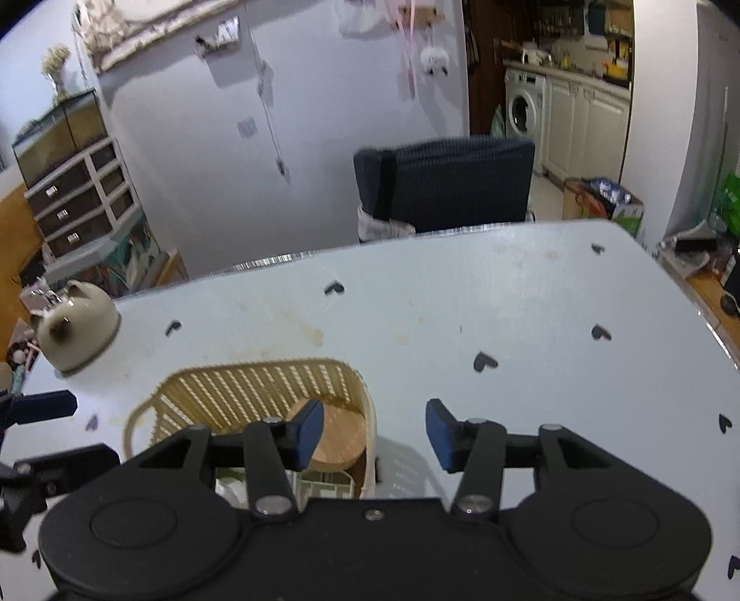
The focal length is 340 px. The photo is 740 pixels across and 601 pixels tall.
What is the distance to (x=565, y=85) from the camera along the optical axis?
156.5 centimetres

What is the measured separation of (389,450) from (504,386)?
5.19 inches

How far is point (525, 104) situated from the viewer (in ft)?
7.039

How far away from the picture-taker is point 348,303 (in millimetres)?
443

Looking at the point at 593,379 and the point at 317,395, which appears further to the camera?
the point at 593,379

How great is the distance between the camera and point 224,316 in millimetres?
458

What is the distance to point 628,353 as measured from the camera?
326mm

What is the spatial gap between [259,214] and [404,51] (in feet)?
2.306

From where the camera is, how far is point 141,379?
39.0cm

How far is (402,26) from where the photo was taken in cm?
68.2

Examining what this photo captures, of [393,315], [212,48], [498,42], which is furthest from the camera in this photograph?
[498,42]

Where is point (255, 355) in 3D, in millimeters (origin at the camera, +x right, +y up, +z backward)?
(-147, -41, -399)

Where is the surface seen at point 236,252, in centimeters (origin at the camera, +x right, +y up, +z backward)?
(-51.3, 25.3, -116.3)

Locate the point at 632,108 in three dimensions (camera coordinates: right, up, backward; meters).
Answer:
(1.267, 1.059, -1.098)

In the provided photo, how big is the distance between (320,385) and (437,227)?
1.681 feet

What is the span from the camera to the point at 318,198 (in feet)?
3.499

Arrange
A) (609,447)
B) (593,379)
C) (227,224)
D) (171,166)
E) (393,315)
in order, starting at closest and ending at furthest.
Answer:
(609,447), (593,379), (393,315), (171,166), (227,224)

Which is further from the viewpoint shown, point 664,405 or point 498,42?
point 498,42

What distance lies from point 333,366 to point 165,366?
0.294 metres

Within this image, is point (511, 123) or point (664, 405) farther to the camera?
point (511, 123)

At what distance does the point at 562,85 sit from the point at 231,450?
2.506 m

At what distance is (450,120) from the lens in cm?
92.2

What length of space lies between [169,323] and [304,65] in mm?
791
